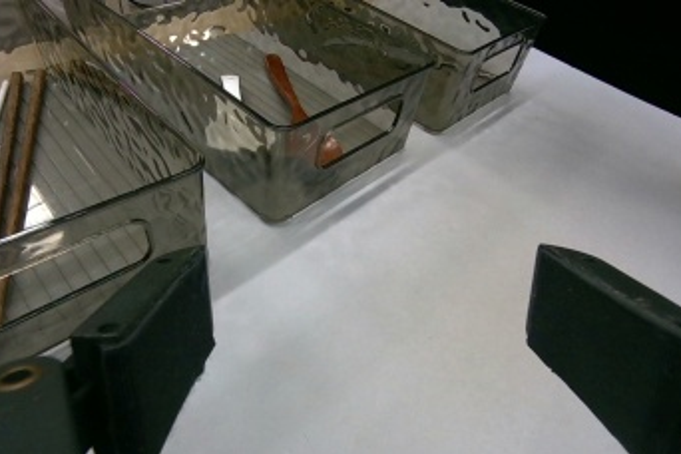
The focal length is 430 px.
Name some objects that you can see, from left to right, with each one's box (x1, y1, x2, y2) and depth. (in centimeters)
- transparent gray plastic bin: [66, 0, 430, 223], 39.6 cm
- reddish-brown spoon: [265, 54, 342, 165], 31.6 cm
- transparent gray plastic bin: [323, 0, 546, 133], 33.6 cm

